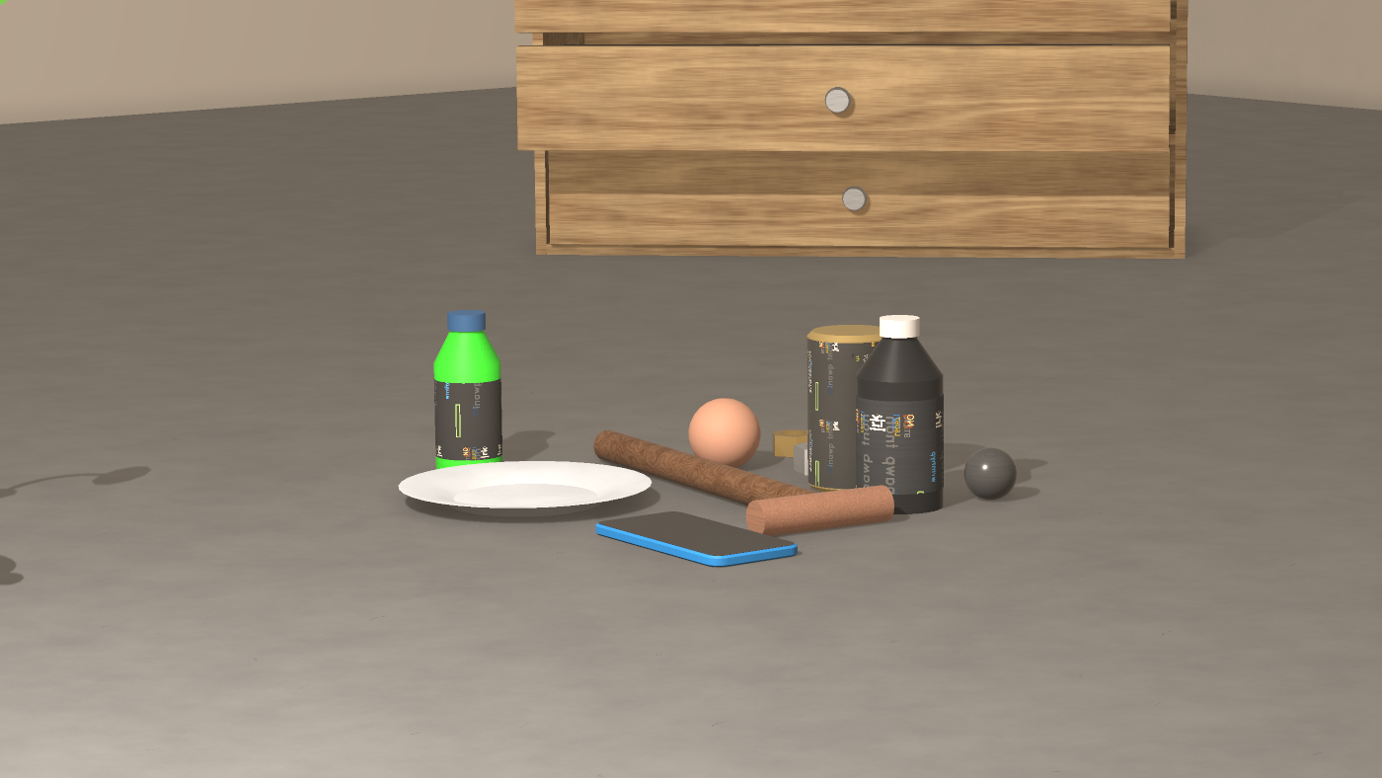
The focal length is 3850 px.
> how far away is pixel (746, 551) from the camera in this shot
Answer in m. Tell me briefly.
About 2.68 m.
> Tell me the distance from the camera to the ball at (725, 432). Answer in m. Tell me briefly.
Its depth is about 3.00 m.
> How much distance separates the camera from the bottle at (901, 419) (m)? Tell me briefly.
Estimated at 2.84 m.
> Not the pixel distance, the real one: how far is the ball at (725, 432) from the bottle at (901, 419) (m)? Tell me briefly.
My estimate is 0.21 m.
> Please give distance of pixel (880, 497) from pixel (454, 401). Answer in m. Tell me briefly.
Just about 0.38 m.
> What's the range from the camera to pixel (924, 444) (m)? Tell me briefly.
That's 2.85 m.
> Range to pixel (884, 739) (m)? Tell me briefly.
Looks like 2.20 m.
